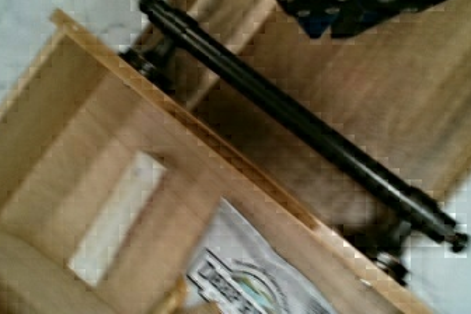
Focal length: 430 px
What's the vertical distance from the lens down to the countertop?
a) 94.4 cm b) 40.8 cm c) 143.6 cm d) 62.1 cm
b
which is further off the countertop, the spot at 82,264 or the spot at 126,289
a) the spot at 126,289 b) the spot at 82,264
b
